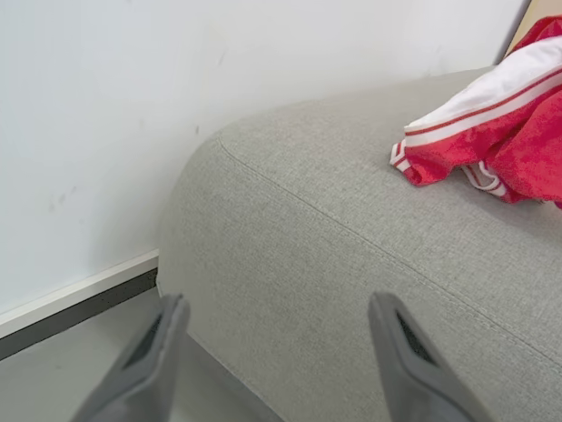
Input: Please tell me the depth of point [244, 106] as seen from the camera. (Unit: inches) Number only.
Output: 27.4
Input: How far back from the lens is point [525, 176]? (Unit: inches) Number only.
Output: 14.7
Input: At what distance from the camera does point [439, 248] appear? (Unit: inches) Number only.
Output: 14.2
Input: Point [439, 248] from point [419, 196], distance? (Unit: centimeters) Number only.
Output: 5.9
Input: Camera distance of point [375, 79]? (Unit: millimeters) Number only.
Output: 979
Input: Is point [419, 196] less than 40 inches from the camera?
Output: Yep.
